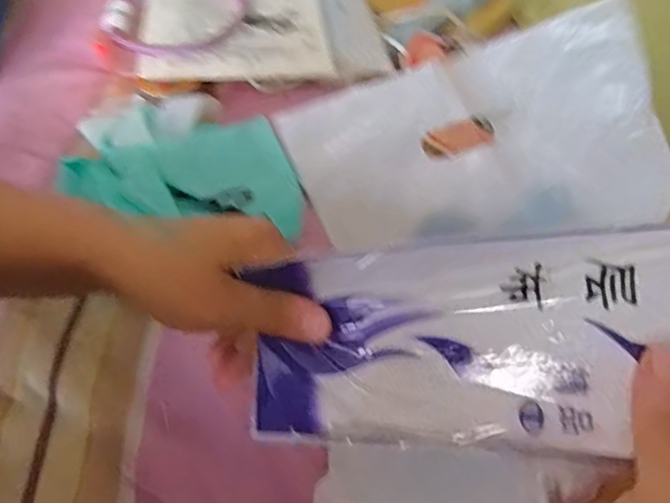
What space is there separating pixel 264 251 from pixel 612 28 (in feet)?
0.685

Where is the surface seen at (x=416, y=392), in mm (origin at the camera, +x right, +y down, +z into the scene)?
(35, 61, 246)

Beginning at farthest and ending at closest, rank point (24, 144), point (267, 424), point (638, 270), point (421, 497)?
point (24, 144), point (421, 497), point (267, 424), point (638, 270)

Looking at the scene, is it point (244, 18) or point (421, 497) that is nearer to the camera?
point (421, 497)

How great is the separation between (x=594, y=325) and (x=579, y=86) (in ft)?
0.466

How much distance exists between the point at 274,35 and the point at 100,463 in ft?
1.270

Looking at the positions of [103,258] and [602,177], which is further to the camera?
[602,177]

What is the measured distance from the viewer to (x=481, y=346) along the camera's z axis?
238 mm

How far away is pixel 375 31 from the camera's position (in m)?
0.552

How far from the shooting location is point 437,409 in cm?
24.3

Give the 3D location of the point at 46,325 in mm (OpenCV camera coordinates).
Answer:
(-191, 49, 339)

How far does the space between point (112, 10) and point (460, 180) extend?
1.232 feet

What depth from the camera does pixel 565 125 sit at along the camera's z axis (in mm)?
310

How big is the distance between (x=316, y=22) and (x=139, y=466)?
42.4 cm

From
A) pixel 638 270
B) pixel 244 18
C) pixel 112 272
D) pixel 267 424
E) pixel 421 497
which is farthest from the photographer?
pixel 244 18

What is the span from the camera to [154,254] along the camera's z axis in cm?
24.2

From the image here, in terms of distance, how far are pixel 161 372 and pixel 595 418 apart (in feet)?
0.791

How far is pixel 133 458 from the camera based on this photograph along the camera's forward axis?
1.028 ft

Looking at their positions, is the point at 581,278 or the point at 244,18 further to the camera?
the point at 244,18

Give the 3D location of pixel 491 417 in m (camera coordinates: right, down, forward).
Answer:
(0.063, 0.067, 0.236)

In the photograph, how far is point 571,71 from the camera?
0.972ft

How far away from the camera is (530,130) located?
1.047ft

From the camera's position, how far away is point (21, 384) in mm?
325
